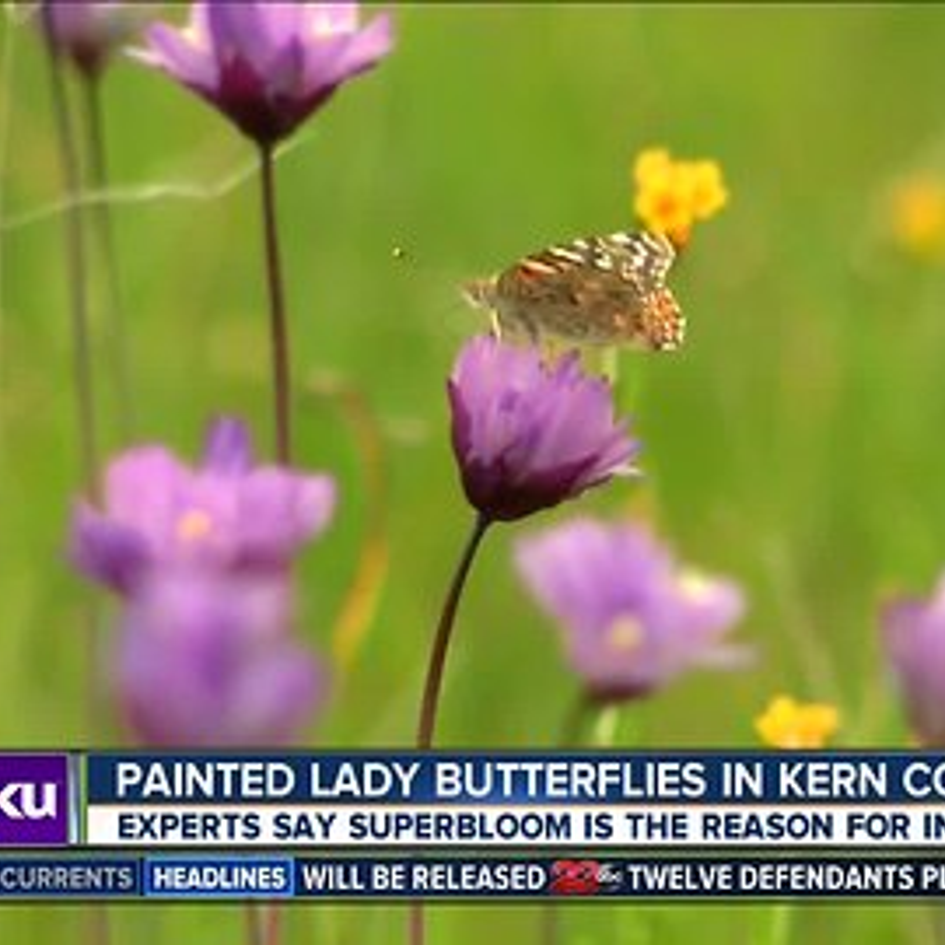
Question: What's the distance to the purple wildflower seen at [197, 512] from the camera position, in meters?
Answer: The camera is separated from the purple wildflower seen at [197, 512] by 0.634 m.

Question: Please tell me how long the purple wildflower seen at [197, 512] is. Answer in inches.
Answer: In the real world, the longest dimension of the purple wildflower seen at [197, 512] is about 1.5 in.

